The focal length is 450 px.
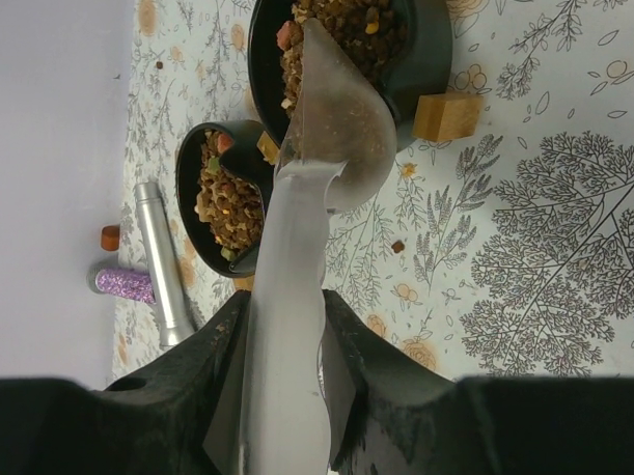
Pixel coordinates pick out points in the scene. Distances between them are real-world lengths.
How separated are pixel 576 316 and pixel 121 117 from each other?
21.92 inches

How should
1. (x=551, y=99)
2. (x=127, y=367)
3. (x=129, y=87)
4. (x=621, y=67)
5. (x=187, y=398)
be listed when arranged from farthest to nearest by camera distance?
(x=127, y=367) → (x=129, y=87) → (x=551, y=99) → (x=621, y=67) → (x=187, y=398)

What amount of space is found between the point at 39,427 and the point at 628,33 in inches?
9.88

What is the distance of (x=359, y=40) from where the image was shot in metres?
0.250

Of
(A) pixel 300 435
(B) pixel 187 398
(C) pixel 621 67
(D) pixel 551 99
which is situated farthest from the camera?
(D) pixel 551 99

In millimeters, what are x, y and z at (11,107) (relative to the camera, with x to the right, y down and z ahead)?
(-345, -148, 484)

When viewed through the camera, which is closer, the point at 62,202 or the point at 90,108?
the point at 90,108

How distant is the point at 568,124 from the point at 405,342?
0.179 m

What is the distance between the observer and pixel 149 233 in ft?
1.762

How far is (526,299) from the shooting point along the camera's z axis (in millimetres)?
261

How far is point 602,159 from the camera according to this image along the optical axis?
219 millimetres

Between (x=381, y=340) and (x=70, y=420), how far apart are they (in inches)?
2.94

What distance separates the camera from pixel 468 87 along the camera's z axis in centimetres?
25.4

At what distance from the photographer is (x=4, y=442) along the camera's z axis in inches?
1.16

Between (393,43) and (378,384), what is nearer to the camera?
(378,384)

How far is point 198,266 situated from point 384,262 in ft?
0.899

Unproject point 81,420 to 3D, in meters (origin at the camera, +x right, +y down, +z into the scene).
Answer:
(-0.019, 0.014, 0.034)

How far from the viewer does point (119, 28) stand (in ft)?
1.687

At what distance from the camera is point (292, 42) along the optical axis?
10.66 inches

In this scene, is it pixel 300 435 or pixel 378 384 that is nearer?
pixel 378 384

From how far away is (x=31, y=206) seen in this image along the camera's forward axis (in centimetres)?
57.4

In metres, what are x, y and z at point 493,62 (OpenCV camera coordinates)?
(0.092, -0.092, 0.242)

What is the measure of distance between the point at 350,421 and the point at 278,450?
53 mm
